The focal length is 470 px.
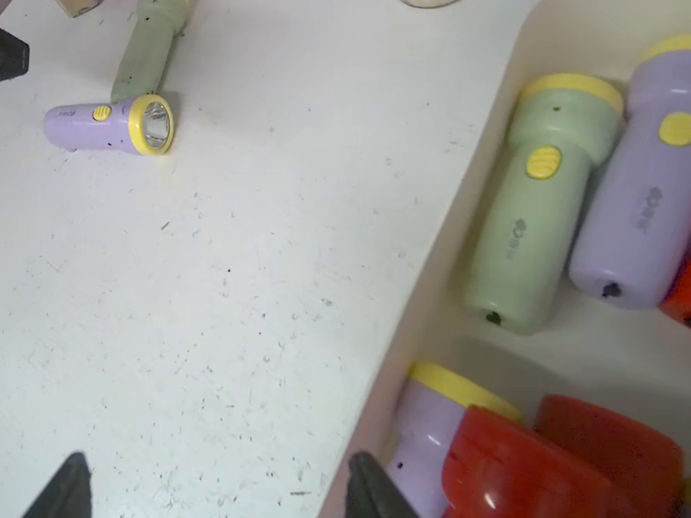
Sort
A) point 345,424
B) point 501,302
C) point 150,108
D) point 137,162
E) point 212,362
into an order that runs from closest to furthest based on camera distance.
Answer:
point 501,302
point 345,424
point 212,362
point 150,108
point 137,162

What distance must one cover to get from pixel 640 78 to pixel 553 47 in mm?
40

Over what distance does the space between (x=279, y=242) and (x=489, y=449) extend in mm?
169

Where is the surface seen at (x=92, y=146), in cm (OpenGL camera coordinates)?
(-20.9, 8.7, -35.1)

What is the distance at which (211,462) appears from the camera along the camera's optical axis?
274 mm

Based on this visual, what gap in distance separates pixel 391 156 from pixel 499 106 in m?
0.09

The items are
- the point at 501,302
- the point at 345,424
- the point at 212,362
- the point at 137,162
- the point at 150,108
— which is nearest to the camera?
the point at 501,302

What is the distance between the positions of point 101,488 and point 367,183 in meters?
0.24

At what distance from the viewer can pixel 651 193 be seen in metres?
0.24

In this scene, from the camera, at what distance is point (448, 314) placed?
0.912 feet

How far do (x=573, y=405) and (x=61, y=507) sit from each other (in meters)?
0.20

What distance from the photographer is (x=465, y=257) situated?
270mm

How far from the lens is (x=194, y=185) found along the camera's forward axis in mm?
344

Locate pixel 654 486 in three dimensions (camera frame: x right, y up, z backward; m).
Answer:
(0.102, -0.073, -0.210)

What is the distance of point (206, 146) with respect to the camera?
1.166 feet

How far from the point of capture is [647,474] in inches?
8.30

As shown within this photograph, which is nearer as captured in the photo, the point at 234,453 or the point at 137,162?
the point at 234,453

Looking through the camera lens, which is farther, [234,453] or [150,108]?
[150,108]

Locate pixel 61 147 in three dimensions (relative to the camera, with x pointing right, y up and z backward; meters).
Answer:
(-0.248, 0.091, -0.363)

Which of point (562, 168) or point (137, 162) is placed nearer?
point (562, 168)

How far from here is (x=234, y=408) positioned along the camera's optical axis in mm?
282

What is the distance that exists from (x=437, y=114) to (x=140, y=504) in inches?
11.48

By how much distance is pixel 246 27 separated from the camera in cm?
39.5
